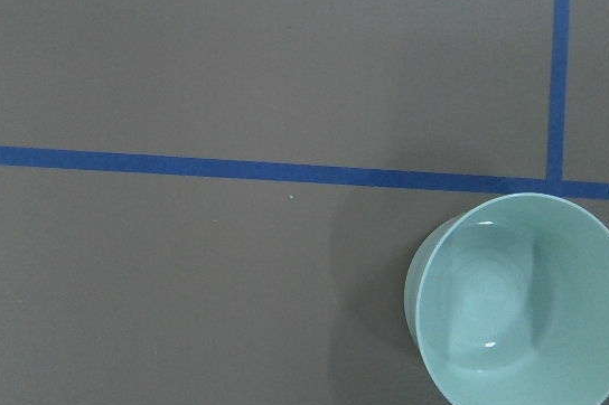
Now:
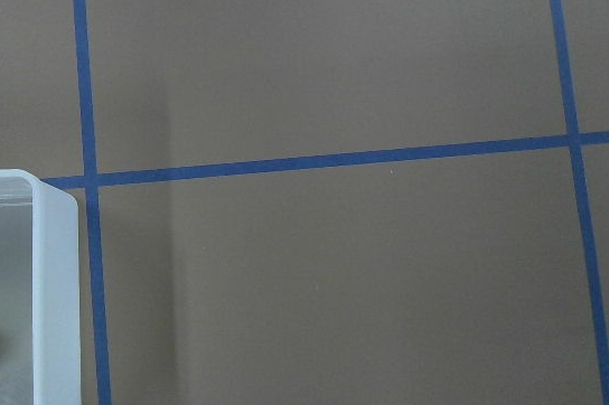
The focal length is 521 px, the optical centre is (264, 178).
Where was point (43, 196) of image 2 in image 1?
out of view
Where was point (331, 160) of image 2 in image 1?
[205, 167]
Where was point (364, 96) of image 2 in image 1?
[268, 80]
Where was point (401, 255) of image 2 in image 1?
[284, 318]
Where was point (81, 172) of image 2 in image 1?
out of view
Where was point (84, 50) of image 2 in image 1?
out of view
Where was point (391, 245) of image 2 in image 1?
[272, 302]
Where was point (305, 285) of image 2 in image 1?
[136, 345]
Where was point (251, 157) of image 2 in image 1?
[84, 145]
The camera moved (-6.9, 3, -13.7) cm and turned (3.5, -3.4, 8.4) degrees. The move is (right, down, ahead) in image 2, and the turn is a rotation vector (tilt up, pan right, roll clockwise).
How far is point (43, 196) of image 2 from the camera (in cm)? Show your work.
Match in image 1: out of view, so can't triangulate
Estimated depth ≈ 32.0 cm
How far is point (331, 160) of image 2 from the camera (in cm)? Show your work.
Match in image 1: (205, 167)
Lens distortion: small
Corrected for the turn = (205, 167) rotated by (-3.5, 3.4, -8.4) degrees = (237, 205)
Disparity in x = 237 - 331 = -94 px
Pixels from centre = 237 - 264 = -27 px
Depth = (focal length × move right - pixels from centre × move ahead) / disparity = (521 × (-6.9) - (-27) × (-13.7)) / (-94) = (-3594.9 - 369.9) / (-94) = -3964.8 / (-94) = 42.2 cm
